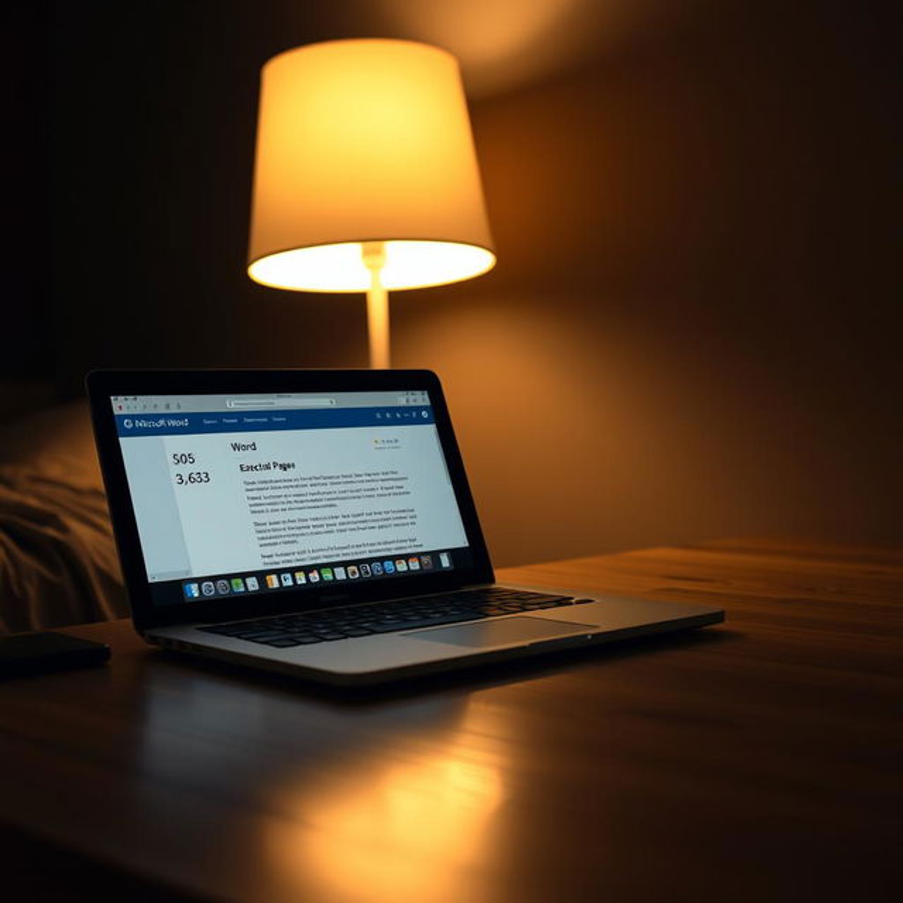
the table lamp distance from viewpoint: 190 cm.
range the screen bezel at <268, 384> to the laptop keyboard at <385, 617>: 23 cm.
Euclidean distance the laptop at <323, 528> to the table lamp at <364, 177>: 77 cm.
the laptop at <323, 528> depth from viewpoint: 122 cm.
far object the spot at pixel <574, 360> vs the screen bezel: The spot at pixel <574, 360>.
